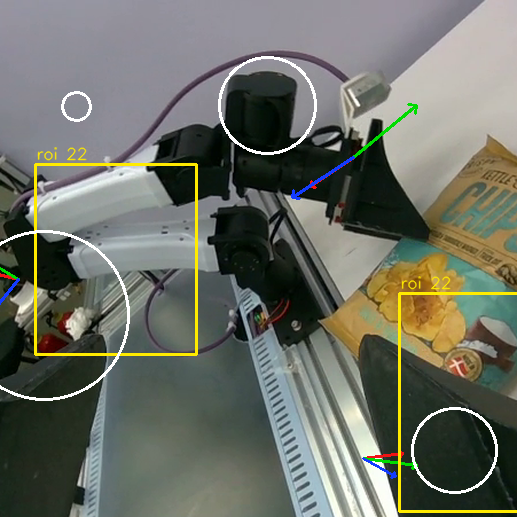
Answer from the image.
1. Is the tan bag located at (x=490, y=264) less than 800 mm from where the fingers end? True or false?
true
